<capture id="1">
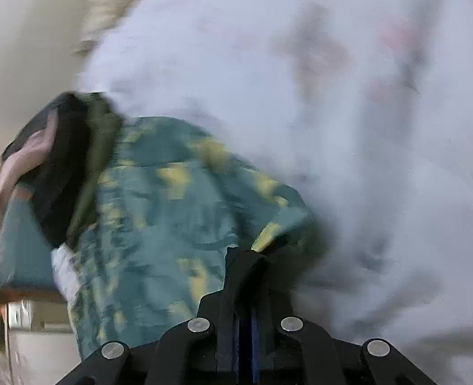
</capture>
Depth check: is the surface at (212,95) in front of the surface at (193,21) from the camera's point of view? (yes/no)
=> yes
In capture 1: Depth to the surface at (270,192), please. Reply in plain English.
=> Looking through the camera, the surface at (270,192) is about 143 mm away.
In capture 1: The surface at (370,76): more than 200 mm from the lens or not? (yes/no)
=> no
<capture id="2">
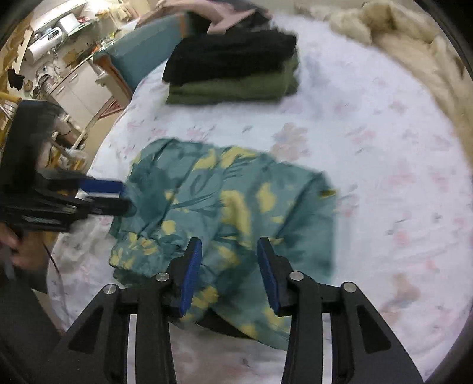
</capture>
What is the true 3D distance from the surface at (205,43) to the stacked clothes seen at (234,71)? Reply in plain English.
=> The vector from the surface at (205,43) to the stacked clothes seen at (234,71) has a length of 95 mm.
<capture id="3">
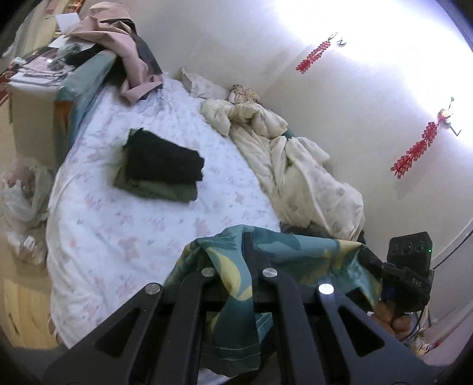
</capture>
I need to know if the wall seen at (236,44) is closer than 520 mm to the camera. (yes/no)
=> no
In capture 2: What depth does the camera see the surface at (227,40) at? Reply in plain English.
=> The z-distance from the camera to the surface at (227,40) is 273 mm.
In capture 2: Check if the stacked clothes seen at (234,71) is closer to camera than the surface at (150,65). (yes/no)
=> yes
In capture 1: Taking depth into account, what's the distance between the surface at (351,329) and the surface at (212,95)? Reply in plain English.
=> The direct distance between the surface at (351,329) and the surface at (212,95) works out to 188 mm.
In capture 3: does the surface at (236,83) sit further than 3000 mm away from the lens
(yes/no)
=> no
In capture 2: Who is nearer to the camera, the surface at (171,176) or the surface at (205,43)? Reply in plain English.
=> In the depth comparison of the surface at (171,176) and the surface at (205,43), the closer one is the surface at (171,176).
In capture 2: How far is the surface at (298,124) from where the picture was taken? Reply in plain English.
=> In camera coordinates, the surface at (298,124) has a depth of 250 mm.
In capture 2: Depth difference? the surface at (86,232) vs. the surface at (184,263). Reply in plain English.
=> The surface at (86,232) is farther from the camera than the surface at (184,263) by 166 mm.
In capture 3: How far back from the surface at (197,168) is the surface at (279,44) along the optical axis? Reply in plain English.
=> How much farther the surface at (279,44) is than the surface at (197,168) from the camera: 771 mm.
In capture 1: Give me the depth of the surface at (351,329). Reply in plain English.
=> The depth at the surface at (351,329) is 102 mm.
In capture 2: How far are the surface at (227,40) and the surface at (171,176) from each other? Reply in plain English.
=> Taking depth into account, the surface at (227,40) and the surface at (171,176) are 314 mm apart.
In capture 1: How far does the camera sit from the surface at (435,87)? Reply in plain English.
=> From where the picture was taken, the surface at (435,87) is about 93 mm away.
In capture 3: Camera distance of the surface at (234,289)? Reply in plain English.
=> The depth at the surface at (234,289) is 71 mm.
